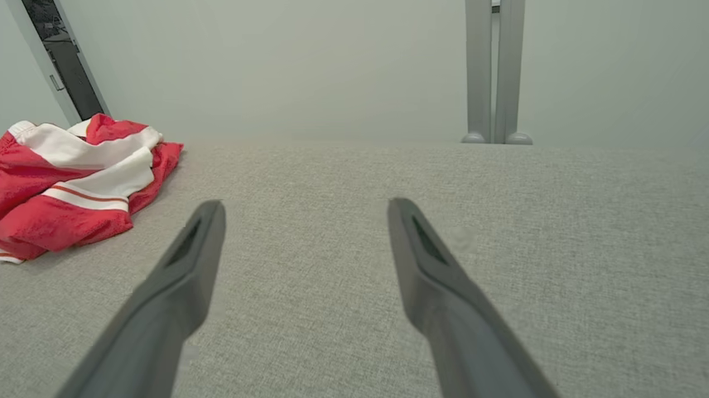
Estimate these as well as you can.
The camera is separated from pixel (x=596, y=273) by 0.261 m.
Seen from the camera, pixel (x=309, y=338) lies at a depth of 0.246 m.
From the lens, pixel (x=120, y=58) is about 0.951 m away.
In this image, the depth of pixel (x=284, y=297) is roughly 0.273 m.
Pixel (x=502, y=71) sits 0.668 m from the camera.
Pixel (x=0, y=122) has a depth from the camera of 0.696 m.
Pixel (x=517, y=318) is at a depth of 0.240 m.
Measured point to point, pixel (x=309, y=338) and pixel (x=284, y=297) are 0.038 m apart.
